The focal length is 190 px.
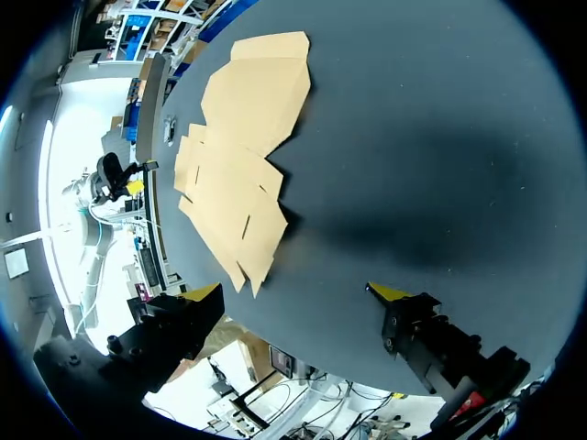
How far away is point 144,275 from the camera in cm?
113.9

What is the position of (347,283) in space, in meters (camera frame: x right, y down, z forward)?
(0.054, 0.067, 0.191)

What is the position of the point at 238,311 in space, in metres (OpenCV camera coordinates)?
(-0.116, 0.183, 0.348)

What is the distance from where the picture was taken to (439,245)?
0.423 ft

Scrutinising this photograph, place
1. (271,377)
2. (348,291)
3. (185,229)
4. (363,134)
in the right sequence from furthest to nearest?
(271,377)
(185,229)
(348,291)
(363,134)

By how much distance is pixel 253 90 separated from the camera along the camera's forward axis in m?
0.23

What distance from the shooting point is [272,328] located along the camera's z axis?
28.5 centimetres

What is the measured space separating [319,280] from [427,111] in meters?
0.21

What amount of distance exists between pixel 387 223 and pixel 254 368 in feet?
4.84

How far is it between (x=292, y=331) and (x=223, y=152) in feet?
1.00

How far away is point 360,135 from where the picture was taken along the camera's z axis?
0.16 metres

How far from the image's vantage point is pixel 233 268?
0.32 metres

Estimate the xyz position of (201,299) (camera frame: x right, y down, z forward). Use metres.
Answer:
(-0.049, 0.041, 0.086)

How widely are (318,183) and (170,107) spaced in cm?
68.4

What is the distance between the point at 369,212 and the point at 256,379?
159.2 cm

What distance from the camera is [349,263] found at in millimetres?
186

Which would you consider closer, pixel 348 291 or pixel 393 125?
pixel 393 125

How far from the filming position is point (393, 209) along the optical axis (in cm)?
15.2

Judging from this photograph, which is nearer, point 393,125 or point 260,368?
point 393,125

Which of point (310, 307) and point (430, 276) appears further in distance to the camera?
point (310, 307)

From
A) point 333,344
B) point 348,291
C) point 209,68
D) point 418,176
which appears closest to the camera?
point 418,176

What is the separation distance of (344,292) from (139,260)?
1.62 meters

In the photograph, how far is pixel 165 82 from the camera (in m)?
1.36
